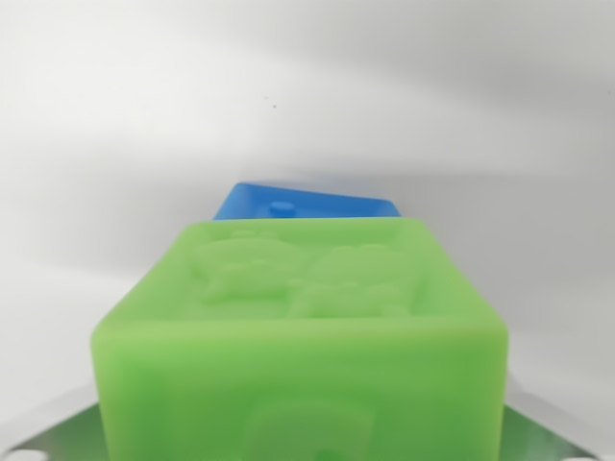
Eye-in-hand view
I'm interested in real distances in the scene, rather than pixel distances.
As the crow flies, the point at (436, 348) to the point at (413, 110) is 10.1 cm.
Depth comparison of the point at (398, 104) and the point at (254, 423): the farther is the point at (398, 104).
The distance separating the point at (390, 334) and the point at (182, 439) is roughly 3.6 cm.
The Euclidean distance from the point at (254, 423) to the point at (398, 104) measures 11.2 cm.
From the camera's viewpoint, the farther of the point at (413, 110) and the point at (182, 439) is the point at (413, 110).
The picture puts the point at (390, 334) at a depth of 7.2 cm.
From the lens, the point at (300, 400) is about 7.3 cm away.
